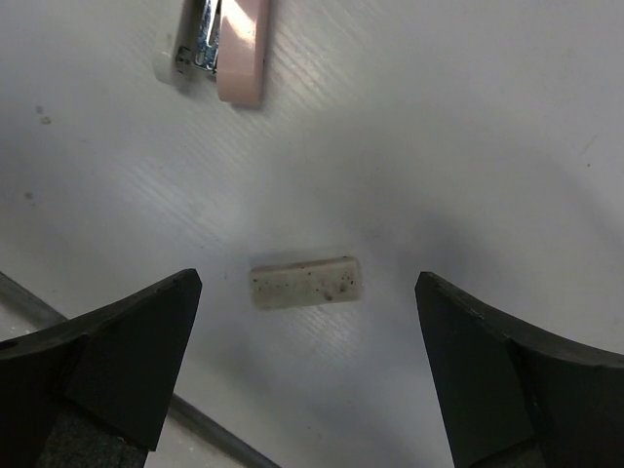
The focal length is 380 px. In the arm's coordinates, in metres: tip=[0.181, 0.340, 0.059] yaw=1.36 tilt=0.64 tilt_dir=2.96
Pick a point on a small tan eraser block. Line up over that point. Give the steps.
Small tan eraser block: pixel (322, 282)
Spot straight below the gripper: (311, 248)
Error right in the image ≈ 0.006 m
Error up in the image ≈ -0.014 m
Image right, in the arm's axes = (cos(yaw), sin(yaw)) = (cos(1.36), sin(1.36)) = (0.209, 0.978)
Image up, in the arm's axes = (-sin(yaw), cos(yaw)) = (-0.978, 0.209)
Move = error right × image right + error up × image up = 0.006 × (0.209, 0.978) + (-0.014) × (-0.978, 0.209) = (0.015, 0.003) m
Target = tip + move = (0.181, 0.340) + (0.015, 0.003) = (0.196, 0.343) m
Length of the move = √(0.015² + 0.003²) = 0.015 m
Already lined up (within 0.02 m)? 0.015 < 0.02, so yes
